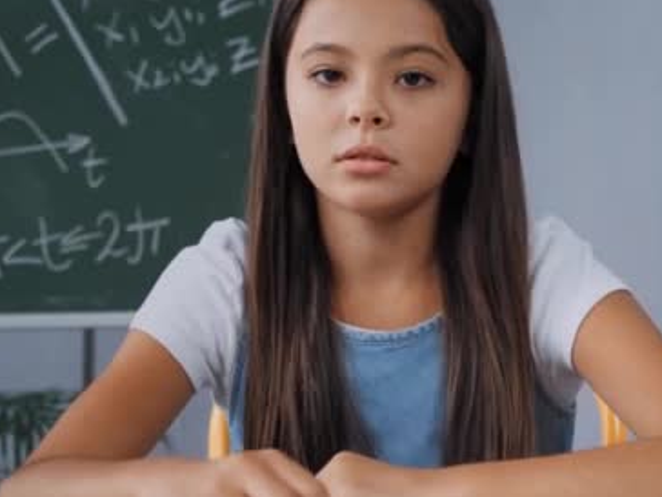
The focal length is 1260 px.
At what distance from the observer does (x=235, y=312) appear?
1234mm

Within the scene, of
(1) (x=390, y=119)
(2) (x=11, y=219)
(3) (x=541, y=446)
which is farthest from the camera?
(2) (x=11, y=219)

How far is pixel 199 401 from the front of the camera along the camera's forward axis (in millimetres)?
2250

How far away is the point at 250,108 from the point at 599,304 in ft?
3.99

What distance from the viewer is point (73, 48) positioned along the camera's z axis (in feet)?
7.33

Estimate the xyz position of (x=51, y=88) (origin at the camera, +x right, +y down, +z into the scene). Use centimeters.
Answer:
(-49, -28, 223)

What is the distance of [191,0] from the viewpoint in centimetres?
226

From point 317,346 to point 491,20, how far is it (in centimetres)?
35

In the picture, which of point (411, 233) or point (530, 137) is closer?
point (411, 233)

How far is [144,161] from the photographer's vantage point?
2.25 metres

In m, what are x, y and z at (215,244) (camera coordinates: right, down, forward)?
(-0.12, 0.00, 1.29)

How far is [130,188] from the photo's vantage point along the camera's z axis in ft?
7.35

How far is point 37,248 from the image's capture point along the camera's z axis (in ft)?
7.28

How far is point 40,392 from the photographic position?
7.30ft

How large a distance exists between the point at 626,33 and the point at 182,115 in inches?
31.8

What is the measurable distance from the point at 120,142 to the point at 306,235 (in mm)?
1067

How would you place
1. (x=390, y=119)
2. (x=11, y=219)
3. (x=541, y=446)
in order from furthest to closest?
(x=11, y=219), (x=541, y=446), (x=390, y=119)

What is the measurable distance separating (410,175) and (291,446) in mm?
284

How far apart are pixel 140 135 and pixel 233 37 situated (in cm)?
24

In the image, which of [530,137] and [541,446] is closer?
[541,446]

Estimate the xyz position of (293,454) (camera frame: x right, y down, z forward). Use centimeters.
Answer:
(-4, 19, 119)

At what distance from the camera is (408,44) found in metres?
1.11

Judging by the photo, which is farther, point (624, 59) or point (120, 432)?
point (624, 59)
